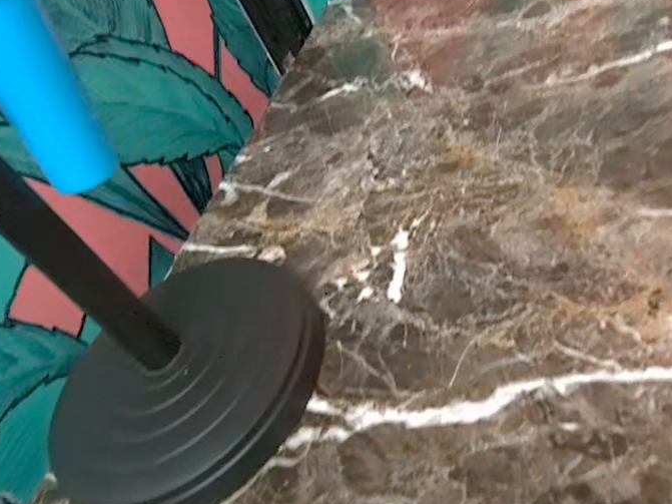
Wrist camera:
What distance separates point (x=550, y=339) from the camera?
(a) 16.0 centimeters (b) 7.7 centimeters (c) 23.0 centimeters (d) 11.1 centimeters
(c)

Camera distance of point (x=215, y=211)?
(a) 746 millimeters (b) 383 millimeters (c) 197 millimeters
(b)

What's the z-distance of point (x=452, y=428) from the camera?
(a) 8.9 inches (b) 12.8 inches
(a)

